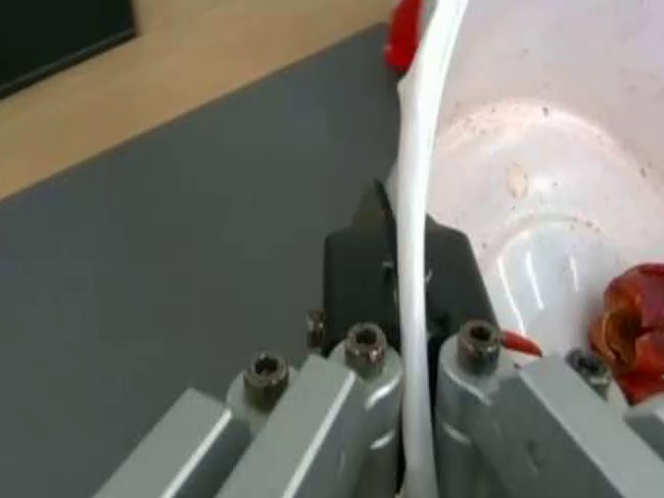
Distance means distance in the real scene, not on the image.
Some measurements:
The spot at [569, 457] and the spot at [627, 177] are 16.9 cm apart.
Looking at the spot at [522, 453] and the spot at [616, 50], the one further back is the spot at [616, 50].
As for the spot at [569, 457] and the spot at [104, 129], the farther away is the spot at [104, 129].
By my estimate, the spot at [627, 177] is 20.8 cm from the camera.
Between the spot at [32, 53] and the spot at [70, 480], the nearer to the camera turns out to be the spot at [70, 480].
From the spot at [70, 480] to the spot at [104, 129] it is 25.6 cm.
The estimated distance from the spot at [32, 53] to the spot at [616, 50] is 49.5 cm.
